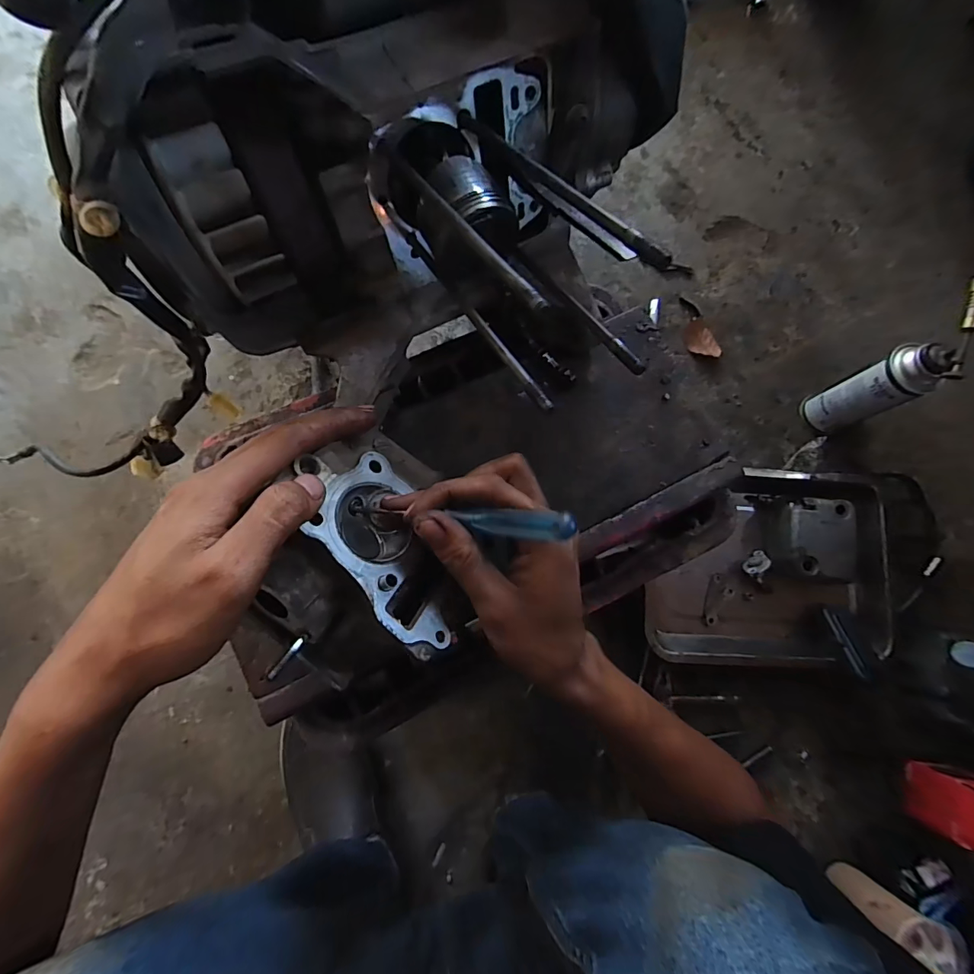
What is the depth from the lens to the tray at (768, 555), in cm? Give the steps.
Edge pixels: (644, 588), (890, 588)
Real size across the view: about 34.4 cm
Size in the image = 890 - 644 = 246 px
Focal length: about 450 px
Depth = focal length * real size / size in the image = 450 * 34.4 / 246 = 62.9 cm
